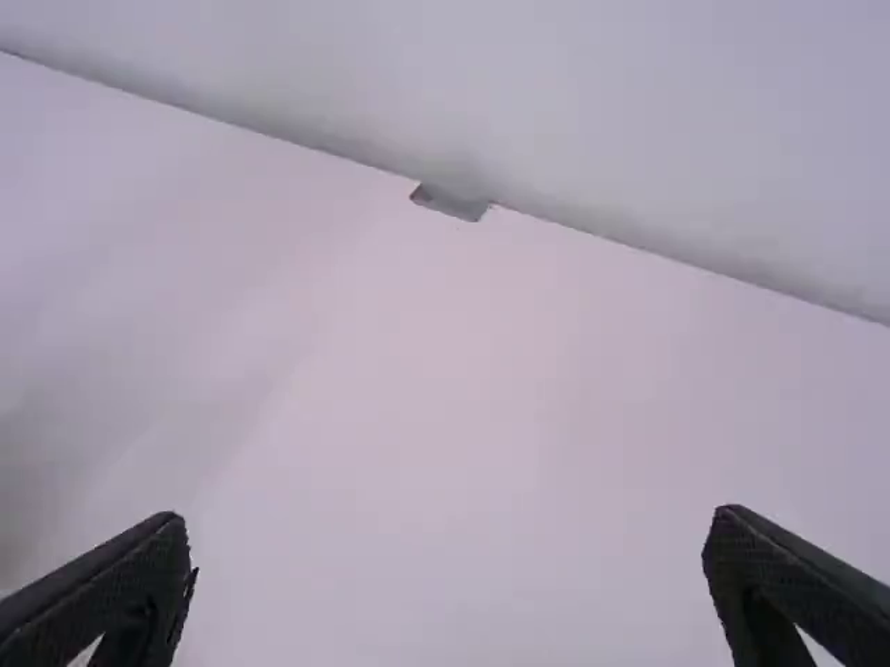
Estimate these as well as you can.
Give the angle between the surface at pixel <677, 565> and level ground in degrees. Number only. 0
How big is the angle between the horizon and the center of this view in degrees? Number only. 49
